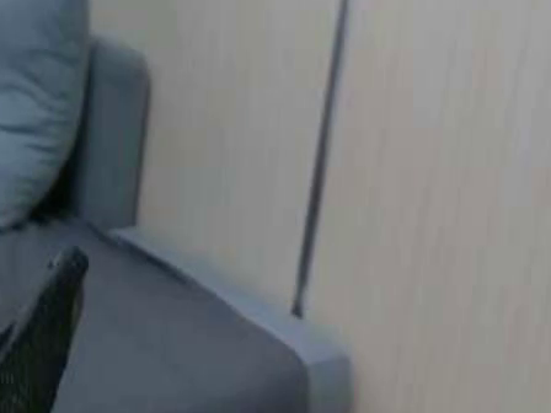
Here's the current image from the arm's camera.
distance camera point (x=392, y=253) 36.1 inches
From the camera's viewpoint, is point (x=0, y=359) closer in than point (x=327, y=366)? Yes
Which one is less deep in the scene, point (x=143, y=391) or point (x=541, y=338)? Point (x=143, y=391)
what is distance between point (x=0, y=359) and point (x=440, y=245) 32.7 inches
